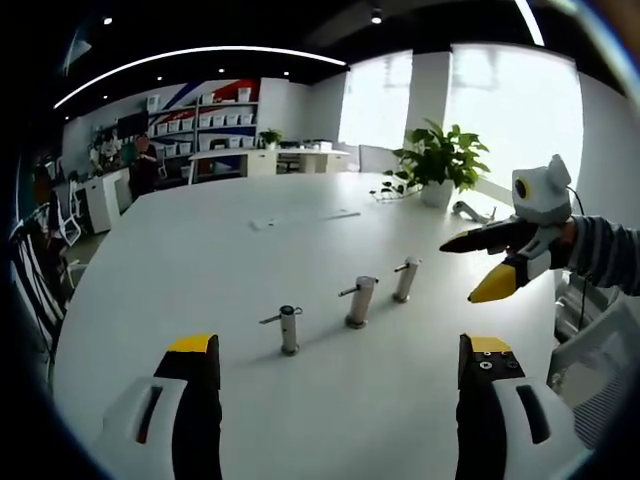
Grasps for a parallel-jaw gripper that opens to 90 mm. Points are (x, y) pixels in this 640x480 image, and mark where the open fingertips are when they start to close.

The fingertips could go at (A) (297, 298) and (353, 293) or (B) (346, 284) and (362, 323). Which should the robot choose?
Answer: B

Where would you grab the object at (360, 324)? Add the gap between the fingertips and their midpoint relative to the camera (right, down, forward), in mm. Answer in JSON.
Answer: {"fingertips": [[327, 303], [380, 297]], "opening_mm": 65, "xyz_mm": [24, 63, 232]}

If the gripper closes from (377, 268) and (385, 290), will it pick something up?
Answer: No

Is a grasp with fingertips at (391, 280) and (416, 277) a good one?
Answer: Yes

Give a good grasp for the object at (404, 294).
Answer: [[389, 282], [417, 274]]

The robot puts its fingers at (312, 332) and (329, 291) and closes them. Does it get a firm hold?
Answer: No

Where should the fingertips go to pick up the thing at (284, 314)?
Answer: [[275, 314], [302, 352]]

